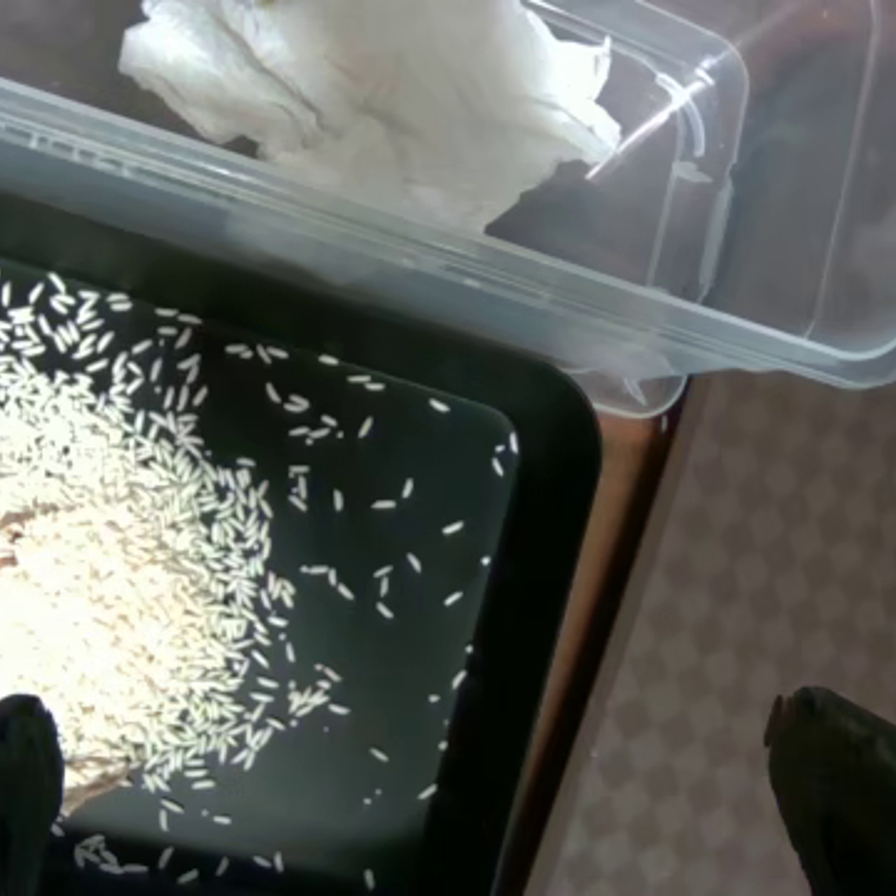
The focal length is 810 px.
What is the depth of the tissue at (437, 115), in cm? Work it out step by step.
Actual span: about 12.8 cm
Edge pixels: (182, 115), (608, 115)
Span in the image = 608 - 182 = 426 px
Distance from the camera = focal length * actual span / span in the image = 810 * 12.8 / 426 = 24.3 cm
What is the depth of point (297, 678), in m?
0.25
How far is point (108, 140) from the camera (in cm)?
14.6
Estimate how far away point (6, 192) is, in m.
0.21
